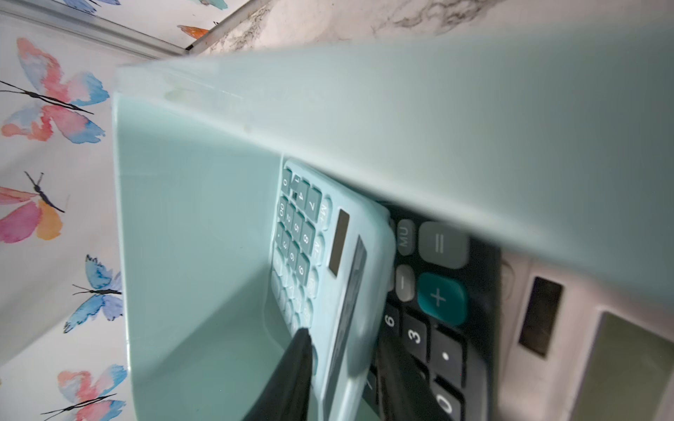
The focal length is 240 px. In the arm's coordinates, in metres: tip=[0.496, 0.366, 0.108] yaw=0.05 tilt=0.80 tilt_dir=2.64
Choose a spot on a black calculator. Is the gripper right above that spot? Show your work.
Black calculator: pixel (420, 314)
Where the gripper would land: (339, 343)
Offset right in the picture ≈ 0.016 m
Offset up in the picture ≈ 0.002 m
Picture right, in the arm's axes = (cos(yaw), sin(yaw)) = (cos(0.05), sin(0.05)) = (0.999, 0.050)
Picture up, in the arm's axes = (-sin(yaw), cos(yaw)) = (-0.050, 0.999)
Move = offset right · picture right + offset up · picture up = 0.016 · (0.999, 0.050) + 0.002 · (-0.050, 0.999) = (0.016, 0.003) m
Goal = tip + move = (0.496, 0.366) + (0.016, 0.003) = (0.512, 0.369) m
Length of the move = √(0.016² + 0.003²) = 0.016 m
Lined up (within 0.02 m)? 0.016 < 0.02, so yes
